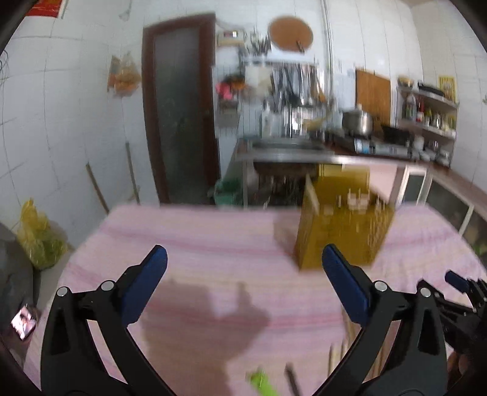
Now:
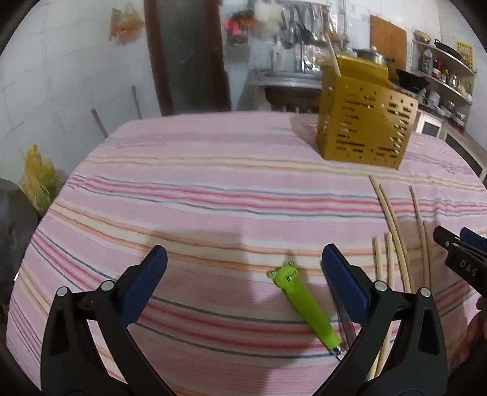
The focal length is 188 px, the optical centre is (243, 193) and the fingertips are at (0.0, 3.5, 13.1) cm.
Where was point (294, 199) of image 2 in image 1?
[268, 318]
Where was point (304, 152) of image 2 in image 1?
[281, 267]
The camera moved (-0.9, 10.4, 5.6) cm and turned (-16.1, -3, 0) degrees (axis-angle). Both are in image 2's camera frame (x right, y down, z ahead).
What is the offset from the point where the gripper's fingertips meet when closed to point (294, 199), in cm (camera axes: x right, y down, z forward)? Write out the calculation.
In image 1: (268, 318)
Lens distortion: too large to triangulate
Depth ~ 20.6 cm
Right of the camera = (x - centre x) * depth / focal length = (294 - 243) * 20.6 / 188 = 5.6 cm
Down from the camera = (y - centre y) * depth / focal length = (199 - 193) * 20.6 / 188 = 0.7 cm
From the fingertips = (right, down, depth) - fingertips = (5.6, 0.7, 20.6) - (0.0, 3.5, 13.1) = (5.6, -2.8, 7.5) cm
Would the fingertips close on that exact spot? no
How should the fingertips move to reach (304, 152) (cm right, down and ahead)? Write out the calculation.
In image 1: (281, 267)
Lens distortion: too large to triangulate
Depth ~ 27.9 cm
Right of the camera ~ 9.6 cm
Down from the camera ~ -6.5 cm
From the fingertips = (right, down, depth) - fingertips = (9.6, -6.5, 27.9) - (0.0, 3.5, 13.1) = (9.6, -10.0, 14.8) cm
Would the fingertips close on that exact spot? no
